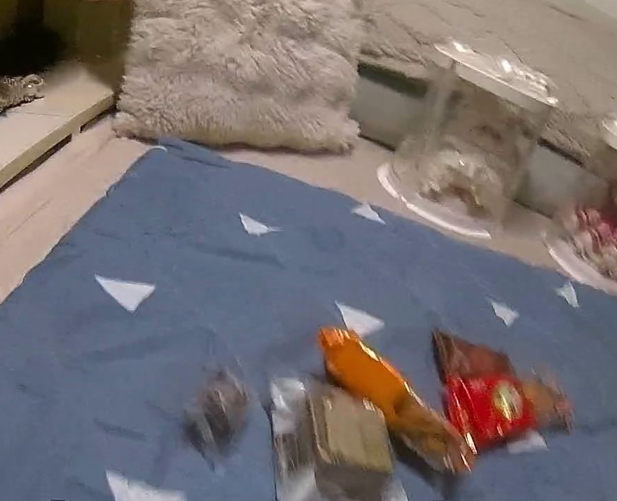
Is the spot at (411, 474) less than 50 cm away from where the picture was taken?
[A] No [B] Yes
B
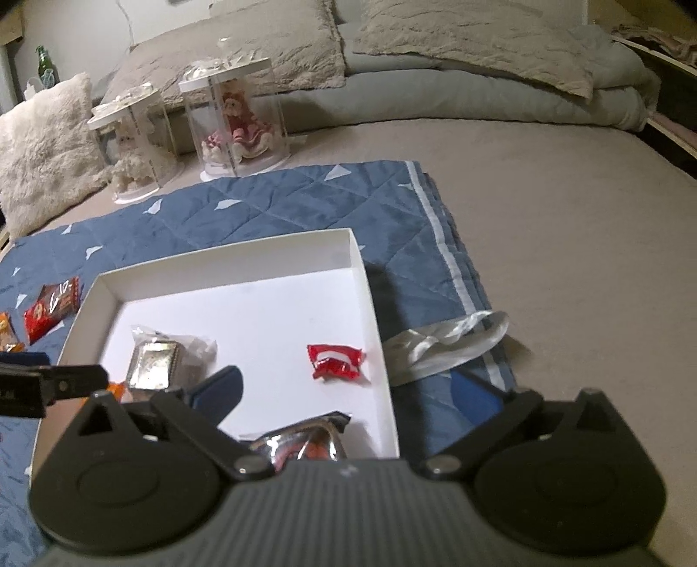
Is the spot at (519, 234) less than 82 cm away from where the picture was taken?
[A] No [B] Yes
B
